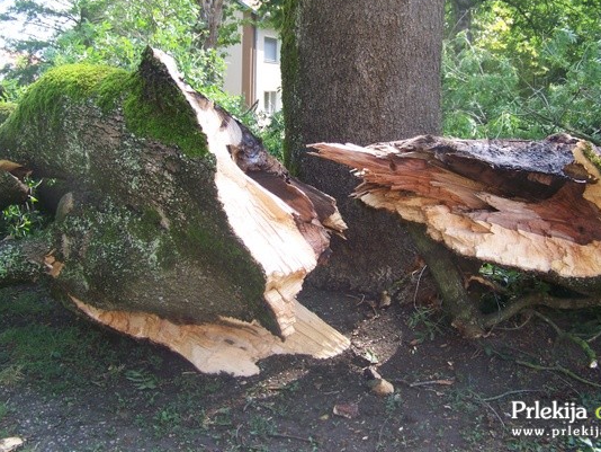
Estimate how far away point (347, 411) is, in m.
2.494
